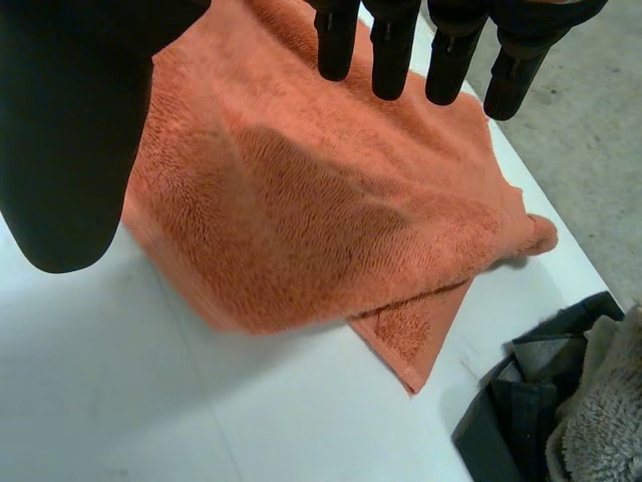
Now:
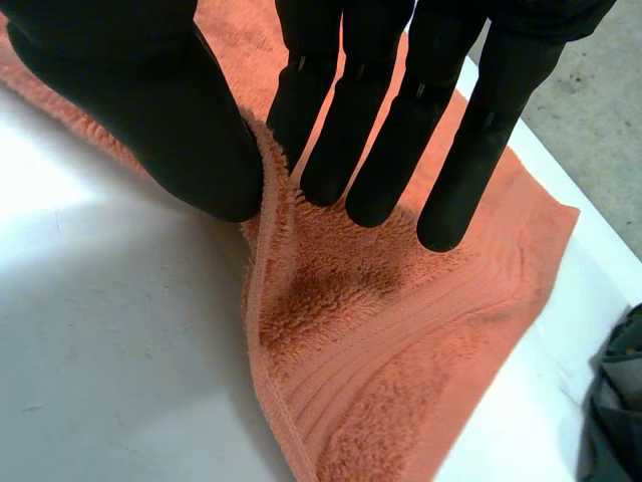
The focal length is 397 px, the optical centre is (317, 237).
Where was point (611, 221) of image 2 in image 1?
[575, 233]
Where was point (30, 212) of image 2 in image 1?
out of view
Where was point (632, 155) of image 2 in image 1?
[598, 169]
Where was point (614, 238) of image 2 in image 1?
[574, 248]
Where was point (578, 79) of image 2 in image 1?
[553, 91]
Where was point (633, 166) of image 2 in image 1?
[599, 180]
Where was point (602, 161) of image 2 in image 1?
[570, 173]
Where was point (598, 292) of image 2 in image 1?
[535, 289]
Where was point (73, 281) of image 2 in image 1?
out of view
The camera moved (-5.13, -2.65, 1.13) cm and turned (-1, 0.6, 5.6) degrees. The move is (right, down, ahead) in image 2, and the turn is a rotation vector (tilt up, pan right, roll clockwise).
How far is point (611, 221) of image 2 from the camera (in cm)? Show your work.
Match in image 1: (575, 233)
Lens distortion: small
Corrected for the turn = (575, 233) rotated by (1, -0.6, -5.6) degrees = (567, 201)
Shift in x = 567 - 611 = -44 px
Pixels from centre = 567 - 317 = 250 px
Depth = (focal length * move right - pixels from centre * move ahead) / shift = (397 * (-5.13) - 250 * 1.13) / (-44) = (-2036.61 - 282.5) / (-44) = -2319.11 / (-44) = 52.7 cm
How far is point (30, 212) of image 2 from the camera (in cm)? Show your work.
Match in image 1: out of view, so can't triangulate
Depth: about 11.8 cm
